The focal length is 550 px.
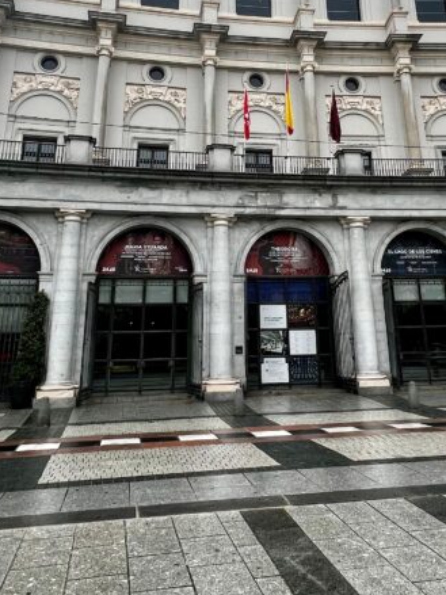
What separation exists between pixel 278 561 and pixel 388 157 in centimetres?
2106

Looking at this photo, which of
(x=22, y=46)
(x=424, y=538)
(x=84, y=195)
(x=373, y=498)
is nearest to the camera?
(x=424, y=538)

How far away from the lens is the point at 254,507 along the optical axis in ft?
26.5

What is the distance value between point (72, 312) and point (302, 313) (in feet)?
26.4

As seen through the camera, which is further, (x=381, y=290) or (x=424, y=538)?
(x=381, y=290)

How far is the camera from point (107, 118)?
23.5 metres

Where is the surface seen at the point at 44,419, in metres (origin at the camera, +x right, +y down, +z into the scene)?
(-4.55, 2.81, 15.84)

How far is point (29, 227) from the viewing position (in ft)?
60.3

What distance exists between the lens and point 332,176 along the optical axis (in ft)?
63.6

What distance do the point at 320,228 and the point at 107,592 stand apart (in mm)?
15881

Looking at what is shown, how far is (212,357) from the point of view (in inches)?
745

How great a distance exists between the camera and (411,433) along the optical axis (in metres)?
12.9

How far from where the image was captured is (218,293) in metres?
19.1

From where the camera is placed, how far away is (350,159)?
2023 centimetres

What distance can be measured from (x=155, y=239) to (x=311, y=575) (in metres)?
14.7

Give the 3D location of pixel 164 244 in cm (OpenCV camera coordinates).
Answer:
(-202, -202, 1965)

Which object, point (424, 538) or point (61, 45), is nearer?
point (424, 538)

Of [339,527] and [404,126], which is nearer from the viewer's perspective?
[339,527]

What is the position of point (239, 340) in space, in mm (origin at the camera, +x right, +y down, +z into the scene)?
(570, 1172, 19470)

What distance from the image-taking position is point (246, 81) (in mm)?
24511

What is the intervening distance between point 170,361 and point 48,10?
1673 cm

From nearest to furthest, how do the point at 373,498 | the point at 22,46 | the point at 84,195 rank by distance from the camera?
1. the point at 373,498
2. the point at 84,195
3. the point at 22,46

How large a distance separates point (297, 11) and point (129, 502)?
23.9 m
